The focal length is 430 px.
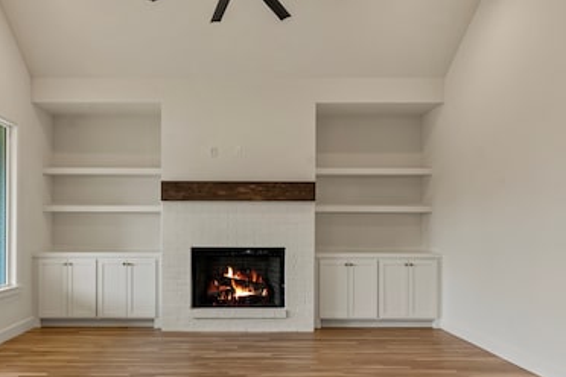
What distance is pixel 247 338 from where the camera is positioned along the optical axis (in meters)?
4.78

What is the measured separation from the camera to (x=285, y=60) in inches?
210

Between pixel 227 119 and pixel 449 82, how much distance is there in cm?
268

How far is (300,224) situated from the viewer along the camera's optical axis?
5.33 metres

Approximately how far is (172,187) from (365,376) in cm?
300

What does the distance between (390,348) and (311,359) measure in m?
0.95

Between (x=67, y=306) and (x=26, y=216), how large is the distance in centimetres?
119

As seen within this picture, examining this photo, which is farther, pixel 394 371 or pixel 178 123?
pixel 178 123

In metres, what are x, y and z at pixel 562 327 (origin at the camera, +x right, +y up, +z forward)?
(2.14, -1.10, 3.54)

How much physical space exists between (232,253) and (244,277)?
36 cm

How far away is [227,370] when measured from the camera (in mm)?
3590

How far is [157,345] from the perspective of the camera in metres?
4.30

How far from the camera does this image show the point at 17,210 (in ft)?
15.3

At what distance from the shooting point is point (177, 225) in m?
5.16

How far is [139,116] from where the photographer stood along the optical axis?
5.89 m

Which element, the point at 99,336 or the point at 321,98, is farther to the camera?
the point at 321,98

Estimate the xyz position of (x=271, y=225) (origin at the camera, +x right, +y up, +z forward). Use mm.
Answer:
(-159, -467, 5290)

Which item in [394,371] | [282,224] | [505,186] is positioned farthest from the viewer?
[282,224]

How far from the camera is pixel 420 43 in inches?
210

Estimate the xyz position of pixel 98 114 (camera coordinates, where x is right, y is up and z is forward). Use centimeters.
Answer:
(-254, 100, 580)

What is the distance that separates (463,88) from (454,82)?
0.24 m

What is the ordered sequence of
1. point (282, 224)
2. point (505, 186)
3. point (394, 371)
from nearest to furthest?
point (394, 371)
point (505, 186)
point (282, 224)
